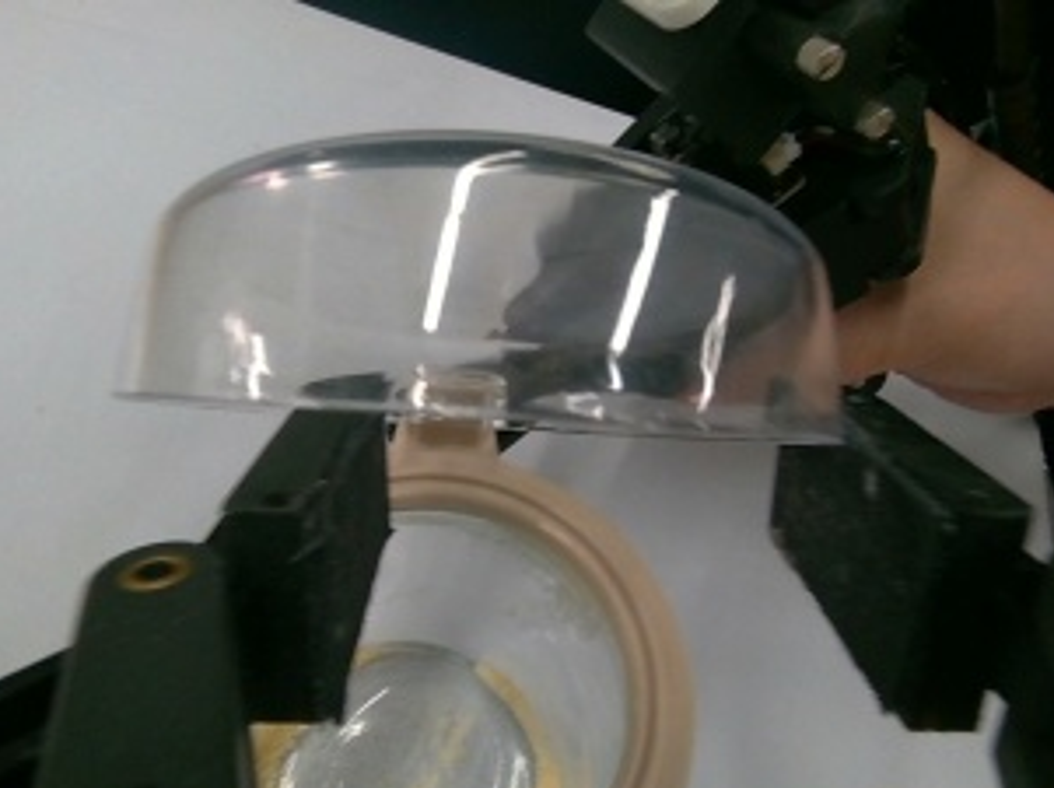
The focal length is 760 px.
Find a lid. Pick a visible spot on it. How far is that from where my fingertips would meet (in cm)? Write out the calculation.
Where the fingertips would meet: pixel (575, 434), depth ≈ 11.2 cm
Lid: pixel (555, 271), depth ≈ 6.6 cm
Ahead = object depth − fingertip depth = 6.6 − 11.2 = -4.6 cm
Right of the fingertips ≈ -0.6 cm
Down from the fingertips ≈ -1.5 cm
Total distance = √(ahead² + right² + down²) = √((-4.6)² + (-0.6)² + (-1.5)²) = 4.9 cm
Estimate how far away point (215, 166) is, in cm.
31.3
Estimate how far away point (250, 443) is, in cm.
23.8
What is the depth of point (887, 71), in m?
0.14
